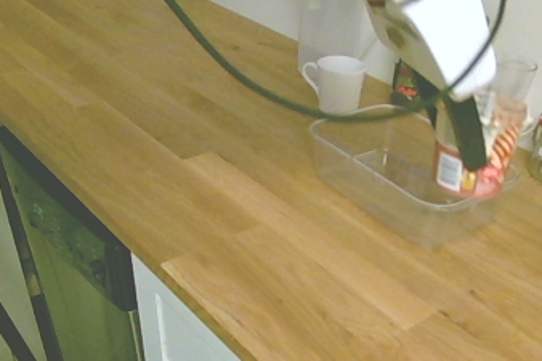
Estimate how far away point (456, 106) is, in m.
0.517
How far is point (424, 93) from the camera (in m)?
0.588
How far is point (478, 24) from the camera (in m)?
0.434
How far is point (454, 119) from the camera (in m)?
0.525
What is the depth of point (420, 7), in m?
0.430
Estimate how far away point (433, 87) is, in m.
0.587
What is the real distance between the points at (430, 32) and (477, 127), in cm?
12.6
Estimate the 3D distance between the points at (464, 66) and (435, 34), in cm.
3.1
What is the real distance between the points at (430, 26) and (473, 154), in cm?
15.2
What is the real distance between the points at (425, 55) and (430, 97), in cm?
11.4
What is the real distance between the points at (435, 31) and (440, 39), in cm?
0.6
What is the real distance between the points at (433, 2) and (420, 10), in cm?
1.0
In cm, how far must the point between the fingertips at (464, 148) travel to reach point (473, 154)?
4.1
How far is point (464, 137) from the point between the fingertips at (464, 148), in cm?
5.7
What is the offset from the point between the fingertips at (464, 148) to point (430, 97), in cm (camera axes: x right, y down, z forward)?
-3.2, -4.7, -0.4
